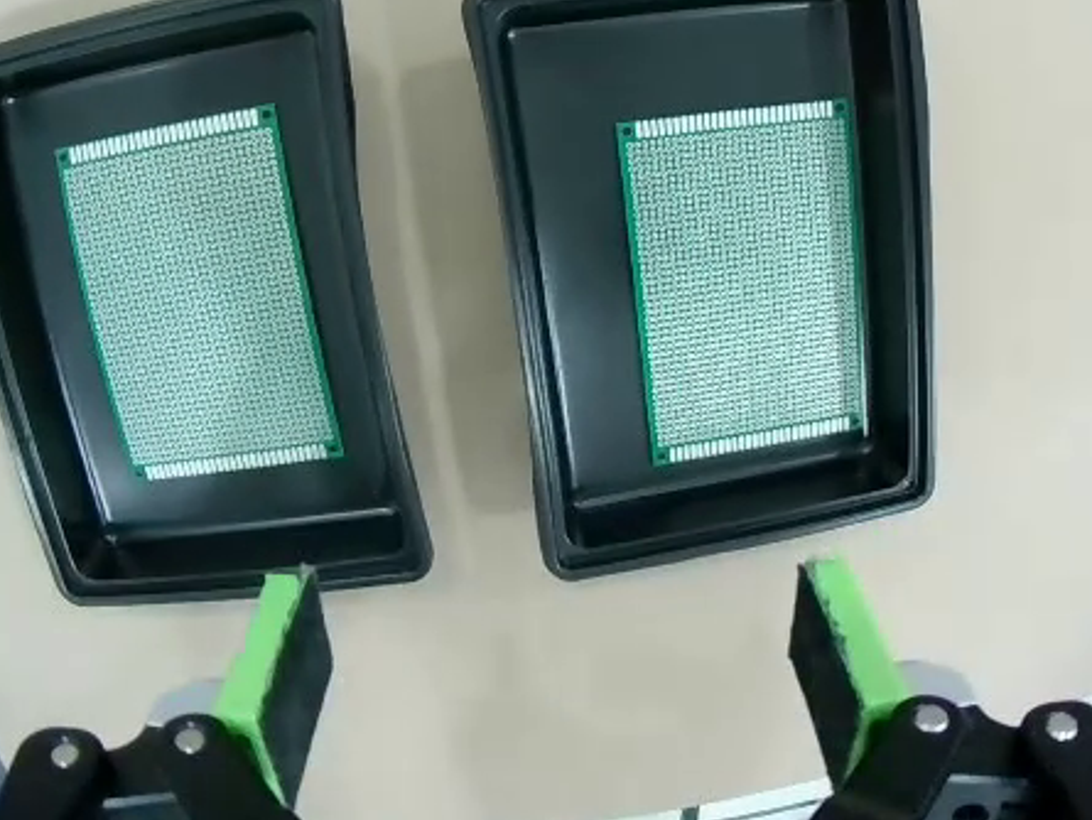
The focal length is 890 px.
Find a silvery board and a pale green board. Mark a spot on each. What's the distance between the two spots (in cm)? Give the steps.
Silvery board: pixel (744, 283), depth ≈ 29.5 cm
Pale green board: pixel (195, 293), depth ≈ 27.2 cm
Offset in the image plane ≈ 18.1 cm
Depth offset = 29.5 − 27.2 = 2.3 cm
Distance = √(offset in the image plane² + depth offset²) = √(18.1² + 2.3²) = 18.2 cm
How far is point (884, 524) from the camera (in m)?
0.33
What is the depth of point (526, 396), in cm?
29.7
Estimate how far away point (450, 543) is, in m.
0.31
